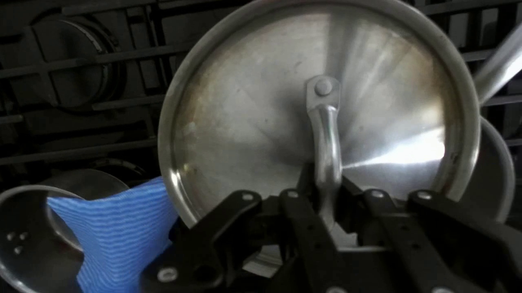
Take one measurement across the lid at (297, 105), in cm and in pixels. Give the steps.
Actual size ≈ 17.9 cm
Opposite edges: (160, 119), (473, 88)
Apparent size = sqrt((473 - 160)^2 + (119 - 88)^2) = 315 px
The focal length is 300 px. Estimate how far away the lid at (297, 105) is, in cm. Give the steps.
Depth = focal length * actual size / apparent size = 300 * 17.9 / 315 = 17.0 cm
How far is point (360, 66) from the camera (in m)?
0.164
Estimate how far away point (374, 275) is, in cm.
8.6
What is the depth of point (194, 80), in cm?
17.8
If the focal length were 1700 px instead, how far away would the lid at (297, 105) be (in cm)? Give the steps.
Depth = focal length * actual size / apparent size = 1700 * 17.9 / 315 = 96.6 cm
